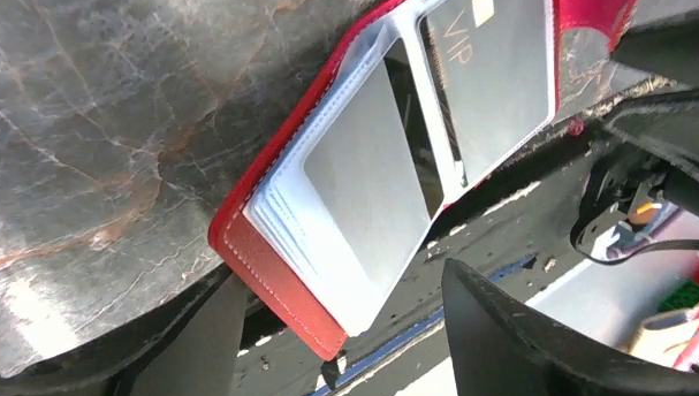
Of the spot at (256, 286) and the spot at (498, 36), the one in front from the camera's view is the spot at (256, 286).
Looking through the camera, the spot at (242, 73) is about 0.138 metres away.
Straight-line distance, the spot at (536, 74) to the spot at (547, 152): 0.091 metres.
Out of the spot at (212, 319) and the spot at (274, 296), the one further from the camera is the spot at (274, 296).
The depth of the spot at (547, 152) is 0.283 metres.
The distance between the lens and the spot at (536, 74) is 0.203 metres.
